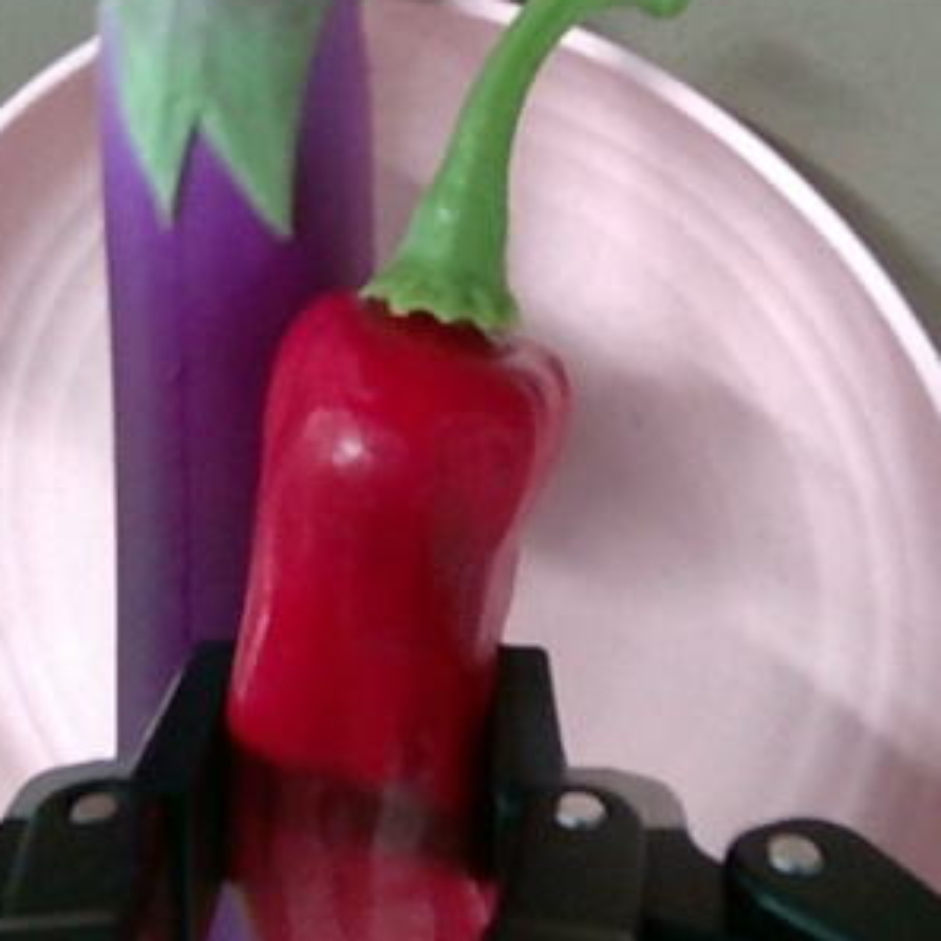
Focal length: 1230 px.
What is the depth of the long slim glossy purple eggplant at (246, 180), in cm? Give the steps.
Physical span ≈ 3.3 cm
Edges: (102, 180), (369, 180)
Span in pixels = 369 - 102 = 267 px
Distance = focal length × physical span / span in pixels = 1230 × 3.3 / 267 = 15.2 cm
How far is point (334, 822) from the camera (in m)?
0.127
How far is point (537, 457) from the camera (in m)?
0.138
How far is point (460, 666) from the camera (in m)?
0.130
